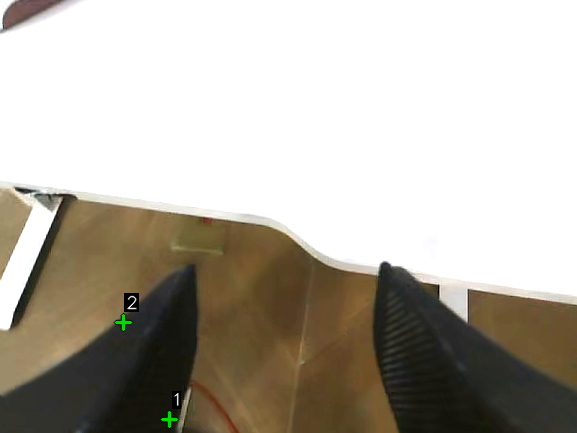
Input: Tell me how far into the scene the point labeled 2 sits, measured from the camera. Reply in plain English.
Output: That's 0.090 meters.
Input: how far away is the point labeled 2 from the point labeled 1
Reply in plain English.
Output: Roughly 0.025 meters.
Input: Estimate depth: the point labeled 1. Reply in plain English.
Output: The point labeled 1 sits about 0.099 meters away.
